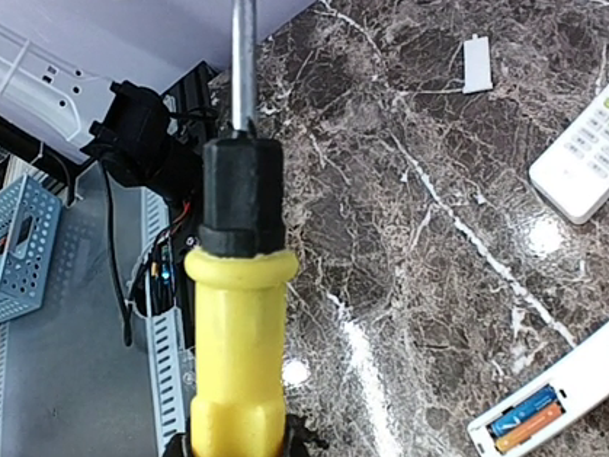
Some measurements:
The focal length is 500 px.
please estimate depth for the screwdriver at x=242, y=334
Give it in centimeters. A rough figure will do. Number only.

8

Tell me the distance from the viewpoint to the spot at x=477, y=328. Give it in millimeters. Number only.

322

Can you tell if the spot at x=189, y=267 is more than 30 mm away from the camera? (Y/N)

Y

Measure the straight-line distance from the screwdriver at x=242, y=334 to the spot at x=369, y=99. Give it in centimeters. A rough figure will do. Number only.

42

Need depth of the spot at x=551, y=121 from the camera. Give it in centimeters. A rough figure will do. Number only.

35

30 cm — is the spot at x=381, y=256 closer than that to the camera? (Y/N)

N

